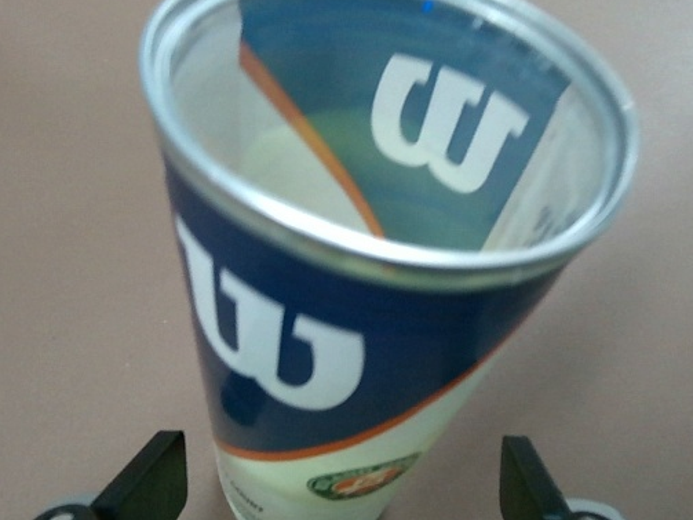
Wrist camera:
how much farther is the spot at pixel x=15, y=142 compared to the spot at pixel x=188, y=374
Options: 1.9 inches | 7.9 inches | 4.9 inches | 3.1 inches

3.1 inches

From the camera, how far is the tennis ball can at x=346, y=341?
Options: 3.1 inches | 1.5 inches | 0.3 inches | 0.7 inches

3.1 inches

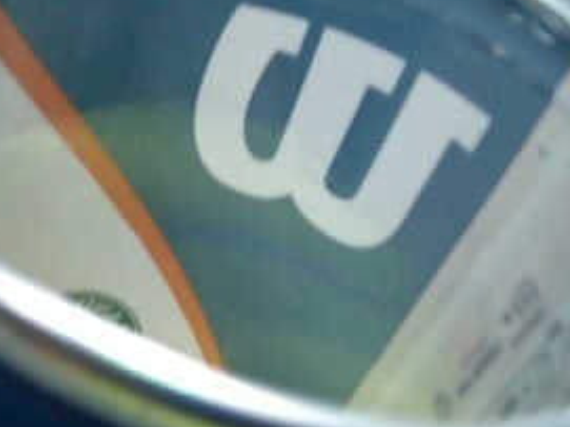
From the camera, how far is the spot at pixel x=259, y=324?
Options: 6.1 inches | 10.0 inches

6.1 inches

